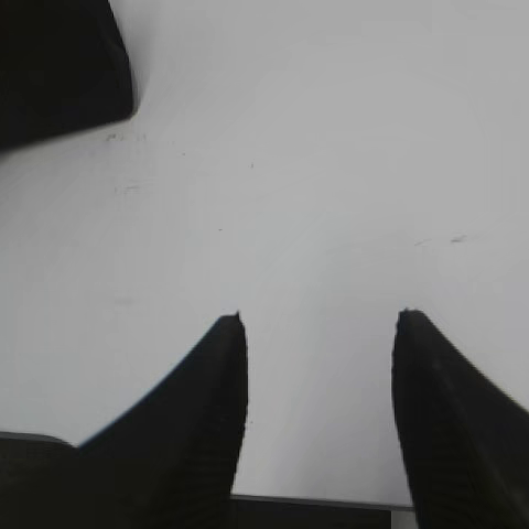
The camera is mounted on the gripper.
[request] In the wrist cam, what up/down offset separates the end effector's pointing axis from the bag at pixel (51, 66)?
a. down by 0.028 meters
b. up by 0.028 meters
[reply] b
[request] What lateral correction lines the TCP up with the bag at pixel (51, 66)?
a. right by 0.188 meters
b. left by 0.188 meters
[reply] b
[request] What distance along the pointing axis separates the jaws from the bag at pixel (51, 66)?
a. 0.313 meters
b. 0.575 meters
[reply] a
